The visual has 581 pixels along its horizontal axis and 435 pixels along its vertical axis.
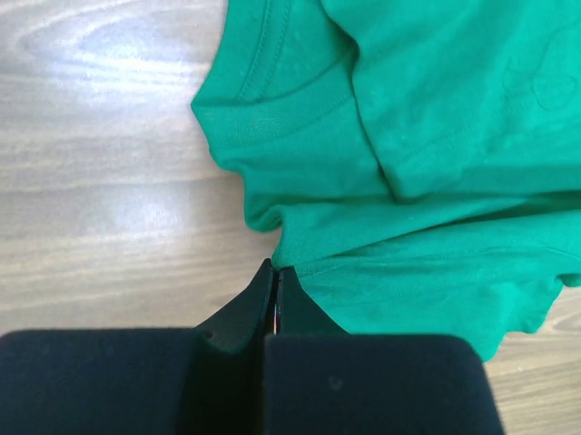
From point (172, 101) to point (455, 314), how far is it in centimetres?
22.4

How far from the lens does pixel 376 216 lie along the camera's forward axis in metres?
0.204

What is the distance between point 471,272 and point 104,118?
0.740 feet

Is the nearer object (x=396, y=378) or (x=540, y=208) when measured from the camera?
(x=396, y=378)

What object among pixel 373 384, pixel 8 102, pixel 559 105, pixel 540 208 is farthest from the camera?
pixel 540 208

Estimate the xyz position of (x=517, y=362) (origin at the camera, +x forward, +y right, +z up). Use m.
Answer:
(0.288, 0.184, -0.115)

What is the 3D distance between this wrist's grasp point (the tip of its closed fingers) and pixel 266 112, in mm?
80

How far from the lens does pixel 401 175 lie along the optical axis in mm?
204

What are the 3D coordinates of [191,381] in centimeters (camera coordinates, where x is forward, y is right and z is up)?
(3.6, -1.0, -1.6)

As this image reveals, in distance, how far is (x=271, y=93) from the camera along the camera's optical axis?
0.586 feet

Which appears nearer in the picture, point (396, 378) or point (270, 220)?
point (396, 378)

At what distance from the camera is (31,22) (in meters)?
0.150

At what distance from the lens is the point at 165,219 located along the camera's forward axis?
0.193 metres

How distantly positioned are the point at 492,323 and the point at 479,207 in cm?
9.2

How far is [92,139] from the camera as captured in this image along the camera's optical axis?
0.171m

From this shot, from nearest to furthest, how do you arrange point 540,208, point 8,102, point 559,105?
point 8,102 → point 559,105 → point 540,208

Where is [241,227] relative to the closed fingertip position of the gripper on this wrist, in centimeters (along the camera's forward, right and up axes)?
(5.3, -2.3, 1.5)

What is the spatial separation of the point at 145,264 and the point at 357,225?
122 millimetres

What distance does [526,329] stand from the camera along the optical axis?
0.267 m

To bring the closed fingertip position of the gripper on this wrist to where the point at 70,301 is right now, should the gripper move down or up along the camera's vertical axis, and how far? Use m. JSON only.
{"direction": "down", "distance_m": 0.027}

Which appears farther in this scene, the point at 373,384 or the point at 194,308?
the point at 194,308

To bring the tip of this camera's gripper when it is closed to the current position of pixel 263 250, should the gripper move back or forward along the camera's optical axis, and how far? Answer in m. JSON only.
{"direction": "forward", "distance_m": 0.061}

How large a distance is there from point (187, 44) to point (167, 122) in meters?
0.037

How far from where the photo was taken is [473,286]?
234 mm

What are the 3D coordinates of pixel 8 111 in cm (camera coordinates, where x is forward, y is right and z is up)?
(16.1, -13.1, 5.1)

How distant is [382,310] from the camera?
0.235 meters

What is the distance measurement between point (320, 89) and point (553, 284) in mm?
215
